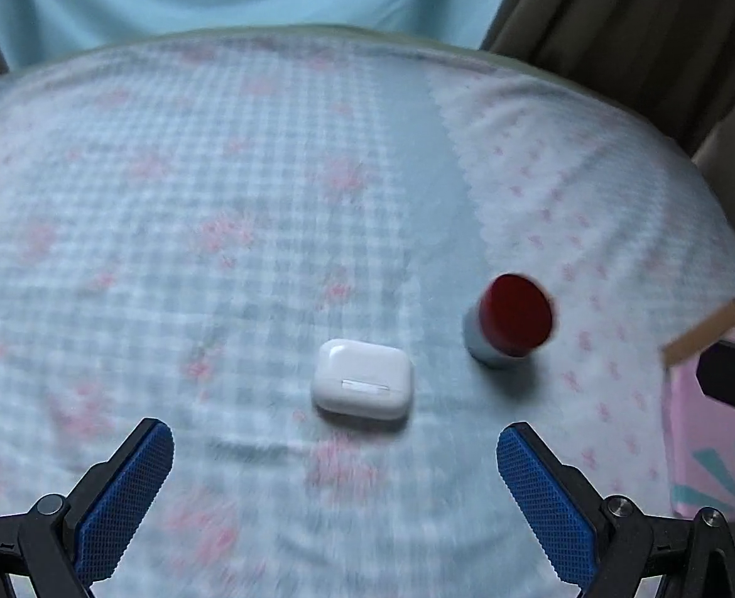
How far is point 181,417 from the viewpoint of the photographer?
0.20 metres

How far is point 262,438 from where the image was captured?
7.86 inches

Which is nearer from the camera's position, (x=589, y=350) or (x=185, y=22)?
(x=589, y=350)

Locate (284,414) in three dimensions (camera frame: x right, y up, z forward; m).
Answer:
(-0.047, -0.065, 0.209)

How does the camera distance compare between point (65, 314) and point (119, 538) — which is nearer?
point (119, 538)

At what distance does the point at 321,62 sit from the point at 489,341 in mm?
372

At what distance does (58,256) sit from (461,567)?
0.35 m

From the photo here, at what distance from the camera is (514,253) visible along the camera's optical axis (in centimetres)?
30.2

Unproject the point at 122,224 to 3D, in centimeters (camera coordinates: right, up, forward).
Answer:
(-18.5, 5.9, 24.9)

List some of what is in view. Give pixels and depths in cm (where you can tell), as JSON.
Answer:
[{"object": "patterned bedsheet", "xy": [210, 212], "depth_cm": 26.8}, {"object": "white earbud case", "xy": [362, 382], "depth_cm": 21.3}, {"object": "red lid", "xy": [514, 321], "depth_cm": 22.8}, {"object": "pink box", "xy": [713, 437]}]

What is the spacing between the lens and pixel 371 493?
0.643 ft

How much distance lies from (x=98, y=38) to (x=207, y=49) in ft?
1.62

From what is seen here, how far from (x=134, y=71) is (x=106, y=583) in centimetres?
51.6

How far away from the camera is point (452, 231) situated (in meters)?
0.30

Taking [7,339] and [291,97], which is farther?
[291,97]

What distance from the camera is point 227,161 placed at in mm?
297

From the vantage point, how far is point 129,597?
134 millimetres

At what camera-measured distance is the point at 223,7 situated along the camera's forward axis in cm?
58.1
